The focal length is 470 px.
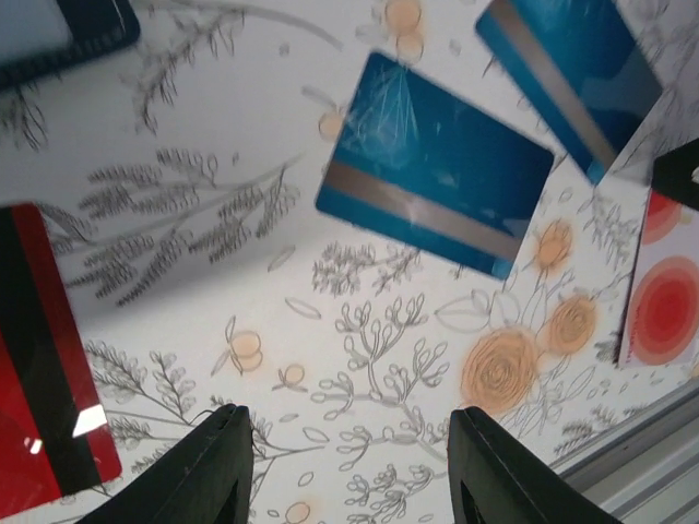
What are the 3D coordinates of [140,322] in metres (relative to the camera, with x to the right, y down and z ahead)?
(-0.061, 0.018, 0.136)

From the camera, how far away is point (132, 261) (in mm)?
132

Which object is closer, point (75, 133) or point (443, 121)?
point (75, 133)

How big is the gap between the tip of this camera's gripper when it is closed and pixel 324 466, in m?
0.087

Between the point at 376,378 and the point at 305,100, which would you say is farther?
the point at 376,378

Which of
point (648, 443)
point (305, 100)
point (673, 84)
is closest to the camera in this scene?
point (305, 100)

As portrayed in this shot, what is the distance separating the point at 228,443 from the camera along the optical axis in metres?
0.080

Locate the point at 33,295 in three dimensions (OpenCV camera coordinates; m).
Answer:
(-0.084, 0.009, 0.124)

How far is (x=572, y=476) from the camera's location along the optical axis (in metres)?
0.231

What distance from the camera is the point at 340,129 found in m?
0.147

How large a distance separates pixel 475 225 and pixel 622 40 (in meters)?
0.095

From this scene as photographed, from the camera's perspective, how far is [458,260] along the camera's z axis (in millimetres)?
175

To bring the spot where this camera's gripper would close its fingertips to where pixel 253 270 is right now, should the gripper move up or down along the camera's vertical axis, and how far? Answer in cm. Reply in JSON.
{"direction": "up", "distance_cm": 3.2}

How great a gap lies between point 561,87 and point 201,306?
15.2 centimetres

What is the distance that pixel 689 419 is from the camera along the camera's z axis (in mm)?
261

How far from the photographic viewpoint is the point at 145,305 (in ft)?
0.445

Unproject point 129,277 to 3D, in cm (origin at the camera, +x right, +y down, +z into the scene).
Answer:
(-6.2, 0.4, 13.2)

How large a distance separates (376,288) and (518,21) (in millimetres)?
106

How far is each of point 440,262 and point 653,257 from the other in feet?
0.383

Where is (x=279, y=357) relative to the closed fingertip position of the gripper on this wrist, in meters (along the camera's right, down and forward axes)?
(-0.024, -0.003, 0.060)

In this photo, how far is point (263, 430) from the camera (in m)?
0.159

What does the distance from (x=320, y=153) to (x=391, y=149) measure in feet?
0.081

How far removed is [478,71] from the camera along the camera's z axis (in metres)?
0.163

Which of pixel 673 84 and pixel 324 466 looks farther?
pixel 673 84

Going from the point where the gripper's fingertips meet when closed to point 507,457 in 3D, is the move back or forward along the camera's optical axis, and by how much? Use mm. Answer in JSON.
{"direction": "back", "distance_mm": 26}

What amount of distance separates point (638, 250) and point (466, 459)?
0.174 metres

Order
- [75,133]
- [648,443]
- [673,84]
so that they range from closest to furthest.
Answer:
[75,133]
[673,84]
[648,443]
